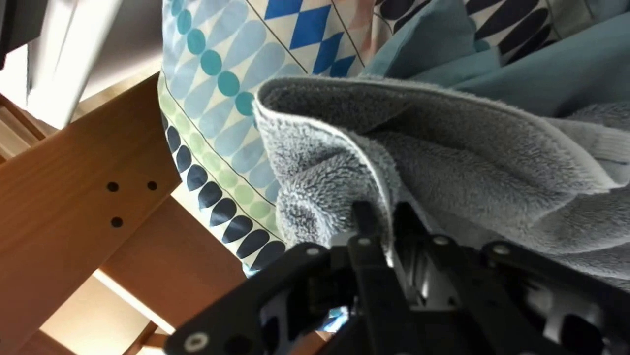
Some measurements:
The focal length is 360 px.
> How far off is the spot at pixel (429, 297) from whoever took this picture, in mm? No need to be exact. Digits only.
125
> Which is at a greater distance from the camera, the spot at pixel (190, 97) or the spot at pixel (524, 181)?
spot at pixel (190, 97)
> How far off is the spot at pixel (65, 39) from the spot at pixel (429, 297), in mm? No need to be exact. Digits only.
386
